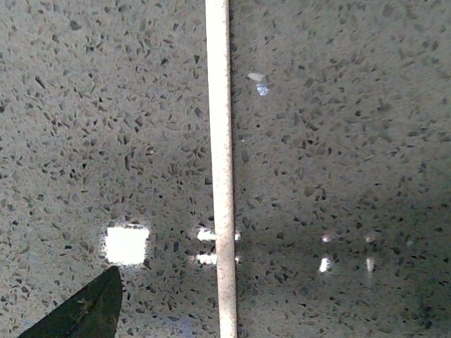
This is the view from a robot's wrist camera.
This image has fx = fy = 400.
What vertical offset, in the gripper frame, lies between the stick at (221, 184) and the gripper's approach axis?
Up: 1.0 cm
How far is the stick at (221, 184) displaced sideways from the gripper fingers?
Left: 1.6 cm
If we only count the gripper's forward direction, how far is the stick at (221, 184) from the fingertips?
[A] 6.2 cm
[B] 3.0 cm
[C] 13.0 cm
[B] 3.0 cm
